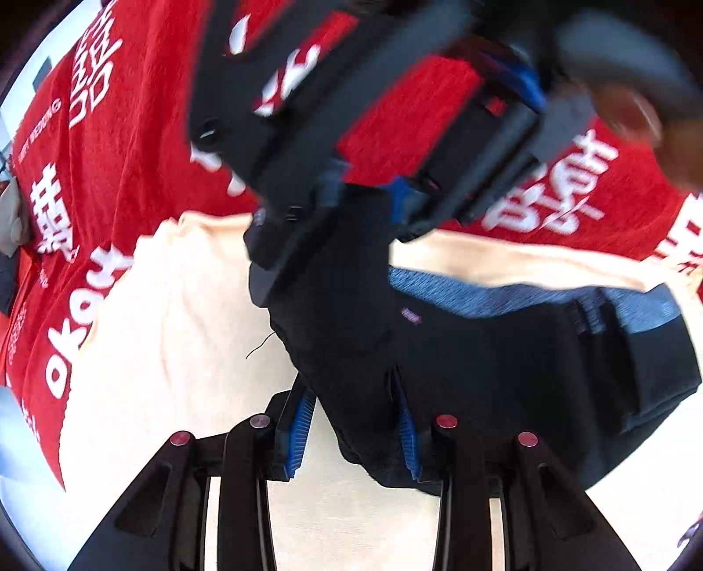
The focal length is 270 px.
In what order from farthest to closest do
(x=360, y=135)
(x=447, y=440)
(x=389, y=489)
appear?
(x=360, y=135), (x=389, y=489), (x=447, y=440)

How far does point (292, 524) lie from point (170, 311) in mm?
255

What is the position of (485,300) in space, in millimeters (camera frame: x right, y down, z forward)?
(134, 2, 250)

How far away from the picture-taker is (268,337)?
247mm

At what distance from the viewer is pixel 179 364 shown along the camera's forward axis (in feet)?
0.753

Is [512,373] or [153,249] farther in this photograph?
[153,249]

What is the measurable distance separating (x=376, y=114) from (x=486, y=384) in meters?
0.267

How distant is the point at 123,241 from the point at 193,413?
0.332m

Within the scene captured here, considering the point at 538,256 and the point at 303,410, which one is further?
the point at 538,256

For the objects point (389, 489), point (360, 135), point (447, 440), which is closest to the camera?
point (447, 440)

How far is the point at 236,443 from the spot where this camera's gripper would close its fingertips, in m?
0.074

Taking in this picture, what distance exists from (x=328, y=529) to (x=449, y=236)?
314mm

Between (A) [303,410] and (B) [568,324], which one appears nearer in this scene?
(A) [303,410]

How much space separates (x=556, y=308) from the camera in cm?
22.9

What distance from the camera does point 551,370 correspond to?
0.191 m

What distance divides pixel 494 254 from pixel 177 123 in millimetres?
408

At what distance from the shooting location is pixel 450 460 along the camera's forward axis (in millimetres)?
62

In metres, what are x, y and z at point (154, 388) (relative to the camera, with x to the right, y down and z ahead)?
(-0.206, 0.093, 0.214)

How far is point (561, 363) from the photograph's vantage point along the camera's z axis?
19.2 centimetres

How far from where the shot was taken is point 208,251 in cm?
30.4

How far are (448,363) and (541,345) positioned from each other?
99mm

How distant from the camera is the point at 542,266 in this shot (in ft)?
0.877

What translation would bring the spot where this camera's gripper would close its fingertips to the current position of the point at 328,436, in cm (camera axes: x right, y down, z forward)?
(-2.0, 7.8, 6.9)

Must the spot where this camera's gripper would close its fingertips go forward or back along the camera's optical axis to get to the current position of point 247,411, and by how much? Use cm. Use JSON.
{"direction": "forward", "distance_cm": 7.9}

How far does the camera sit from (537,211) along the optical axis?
24.0 cm

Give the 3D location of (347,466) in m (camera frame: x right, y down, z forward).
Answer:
(-0.004, 0.133, 0.185)

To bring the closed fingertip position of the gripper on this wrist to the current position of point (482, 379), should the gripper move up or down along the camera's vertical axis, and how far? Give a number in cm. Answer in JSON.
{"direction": "down", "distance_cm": 3.4}
